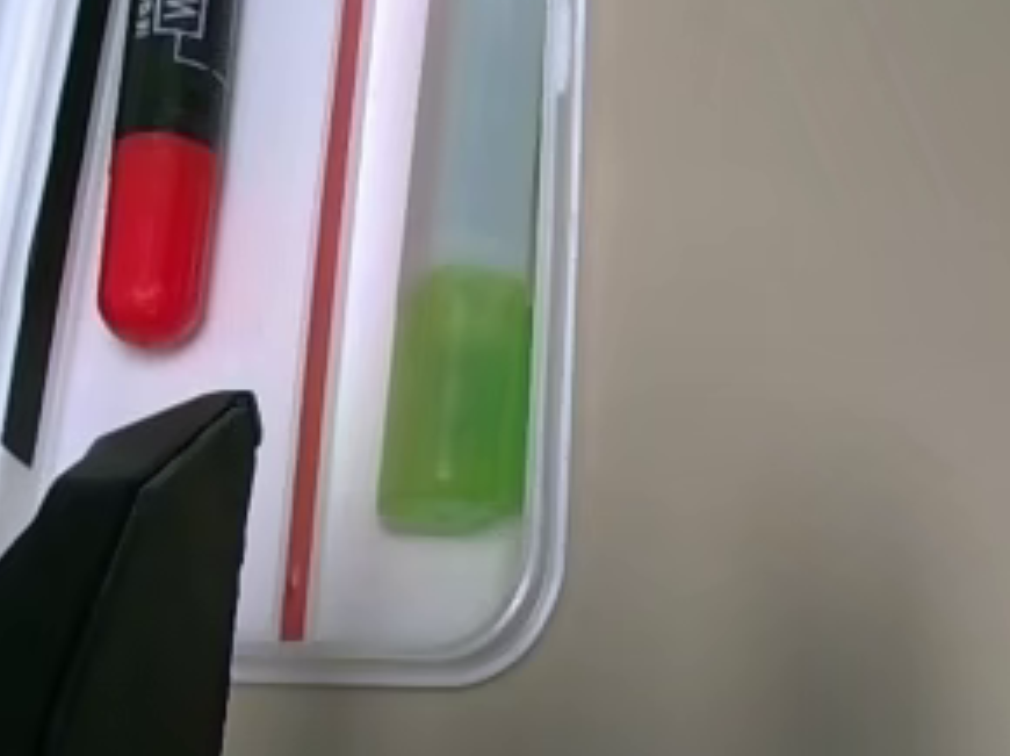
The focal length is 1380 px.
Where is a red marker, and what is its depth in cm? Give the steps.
Position in the image: (161, 221)
Opposite edges: (134, 20), (231, 30)
Size in pixels = √((231 - 134)² + (30 - 20)²) = 98 px
True size ≈ 1.6 cm
Depth = focal length · true size / size in pixels = 1380 · 1.6 / 98 = 22.5 cm
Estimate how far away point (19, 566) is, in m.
0.092
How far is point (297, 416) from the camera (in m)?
0.212
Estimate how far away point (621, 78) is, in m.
0.230
